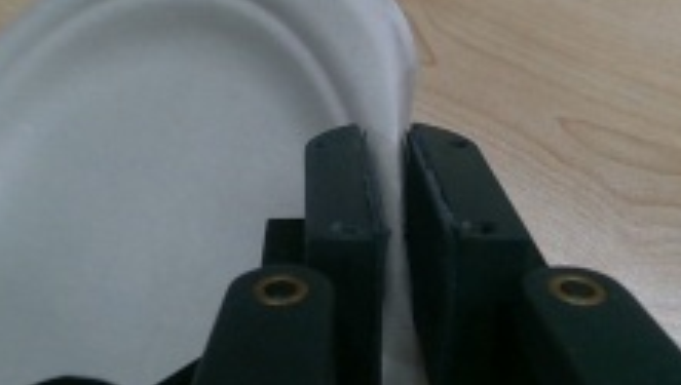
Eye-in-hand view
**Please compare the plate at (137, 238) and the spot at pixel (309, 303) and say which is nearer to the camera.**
That would be the spot at pixel (309, 303).

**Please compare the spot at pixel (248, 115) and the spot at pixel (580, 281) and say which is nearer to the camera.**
That would be the spot at pixel (580, 281).

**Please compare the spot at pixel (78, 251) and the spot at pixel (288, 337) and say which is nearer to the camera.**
That would be the spot at pixel (288, 337).

